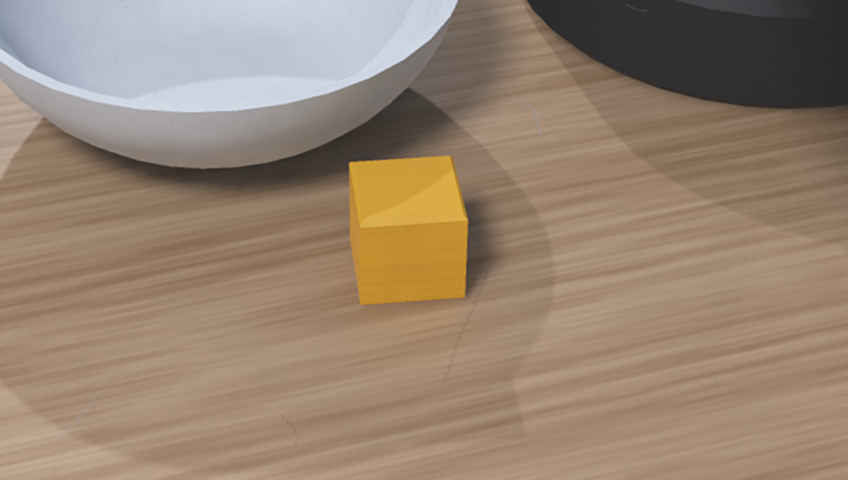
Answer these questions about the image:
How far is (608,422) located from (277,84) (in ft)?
0.480

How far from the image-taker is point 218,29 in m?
0.532

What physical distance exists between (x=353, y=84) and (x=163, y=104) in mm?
44

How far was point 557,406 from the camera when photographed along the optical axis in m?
0.424

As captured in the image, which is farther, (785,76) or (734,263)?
(785,76)

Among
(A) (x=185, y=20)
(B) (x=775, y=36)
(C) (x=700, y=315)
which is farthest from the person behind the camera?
(A) (x=185, y=20)

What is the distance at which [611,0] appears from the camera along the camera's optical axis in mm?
509

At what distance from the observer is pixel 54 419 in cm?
41.8

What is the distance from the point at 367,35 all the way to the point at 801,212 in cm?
12.7

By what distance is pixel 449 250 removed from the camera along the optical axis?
17.36 inches

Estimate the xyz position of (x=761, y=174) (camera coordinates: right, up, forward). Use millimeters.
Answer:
(86, 17, 491)

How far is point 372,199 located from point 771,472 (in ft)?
0.356

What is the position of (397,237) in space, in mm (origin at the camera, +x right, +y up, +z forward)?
(-6, 1, 436)

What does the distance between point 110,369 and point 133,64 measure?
116 mm

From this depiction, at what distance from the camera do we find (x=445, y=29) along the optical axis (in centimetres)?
47.6

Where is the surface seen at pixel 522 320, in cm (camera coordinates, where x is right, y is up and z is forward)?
(2.3, -1.9, 44.6)

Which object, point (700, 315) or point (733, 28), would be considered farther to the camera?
point (733, 28)

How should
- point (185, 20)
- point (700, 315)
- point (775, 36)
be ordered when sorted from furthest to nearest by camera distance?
1. point (185, 20)
2. point (775, 36)
3. point (700, 315)

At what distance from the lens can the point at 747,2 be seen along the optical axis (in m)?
0.493

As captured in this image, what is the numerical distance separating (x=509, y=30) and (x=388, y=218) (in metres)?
0.124

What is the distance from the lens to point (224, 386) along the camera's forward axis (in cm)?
42.7

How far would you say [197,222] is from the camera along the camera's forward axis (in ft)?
1.549
